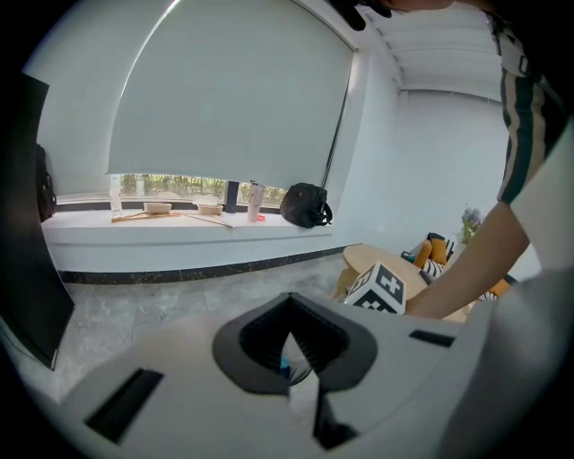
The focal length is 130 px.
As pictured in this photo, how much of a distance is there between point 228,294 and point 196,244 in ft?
1.155

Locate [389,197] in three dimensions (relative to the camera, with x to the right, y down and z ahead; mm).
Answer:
(1467, -456, 1664)

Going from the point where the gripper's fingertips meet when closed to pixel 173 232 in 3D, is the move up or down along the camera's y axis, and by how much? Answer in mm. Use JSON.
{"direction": "up", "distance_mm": 36}

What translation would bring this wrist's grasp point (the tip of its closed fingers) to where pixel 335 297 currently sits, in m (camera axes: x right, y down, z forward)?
(0.219, 0.268, 0.472)

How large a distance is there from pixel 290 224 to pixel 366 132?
3.973ft

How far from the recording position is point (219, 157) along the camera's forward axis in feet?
2.474

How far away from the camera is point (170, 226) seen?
1.857 feet

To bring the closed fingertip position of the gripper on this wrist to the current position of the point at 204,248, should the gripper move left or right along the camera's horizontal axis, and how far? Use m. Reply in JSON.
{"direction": "left", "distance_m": 0.491}

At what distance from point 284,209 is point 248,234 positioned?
1.259 ft

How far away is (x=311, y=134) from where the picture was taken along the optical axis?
1.050m

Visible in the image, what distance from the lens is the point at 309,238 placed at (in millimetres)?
1214

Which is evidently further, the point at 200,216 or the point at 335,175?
the point at 335,175

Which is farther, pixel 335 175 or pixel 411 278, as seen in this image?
pixel 335 175

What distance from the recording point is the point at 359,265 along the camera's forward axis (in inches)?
19.83

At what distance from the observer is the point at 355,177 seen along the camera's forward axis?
1.234 meters

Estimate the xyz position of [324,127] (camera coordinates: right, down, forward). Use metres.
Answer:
(0.342, -0.957, 1.081)

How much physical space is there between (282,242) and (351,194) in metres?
0.877

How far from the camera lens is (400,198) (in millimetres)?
1546

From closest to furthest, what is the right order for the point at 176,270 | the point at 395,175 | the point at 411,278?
the point at 411,278
the point at 176,270
the point at 395,175

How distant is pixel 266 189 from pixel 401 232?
1.843 m

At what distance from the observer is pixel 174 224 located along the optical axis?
588 mm

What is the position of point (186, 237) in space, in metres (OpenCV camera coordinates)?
(-0.539, 0.043, 0.629)

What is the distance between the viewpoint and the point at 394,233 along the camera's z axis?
163.7 cm

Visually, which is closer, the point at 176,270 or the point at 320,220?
the point at 176,270

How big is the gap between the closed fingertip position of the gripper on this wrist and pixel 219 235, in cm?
74.3

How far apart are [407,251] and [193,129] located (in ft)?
8.273

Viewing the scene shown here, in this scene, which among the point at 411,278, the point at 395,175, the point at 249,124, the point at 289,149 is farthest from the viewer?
the point at 395,175
